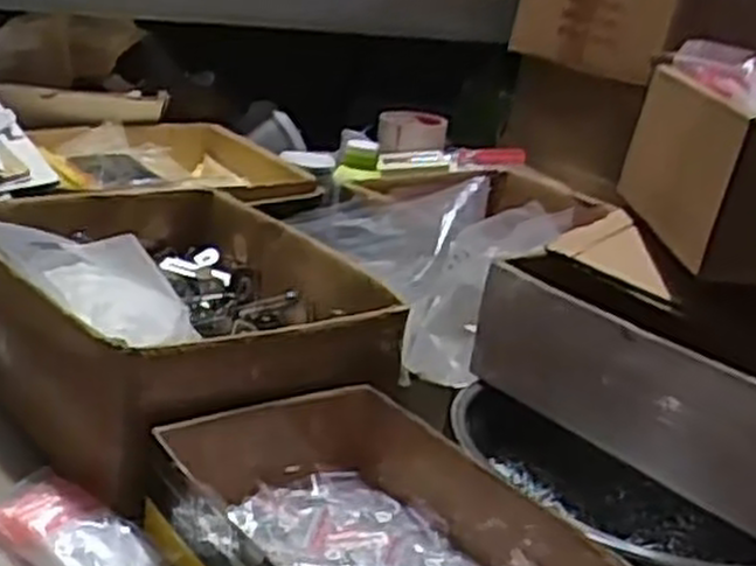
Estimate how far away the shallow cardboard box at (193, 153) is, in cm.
99.9
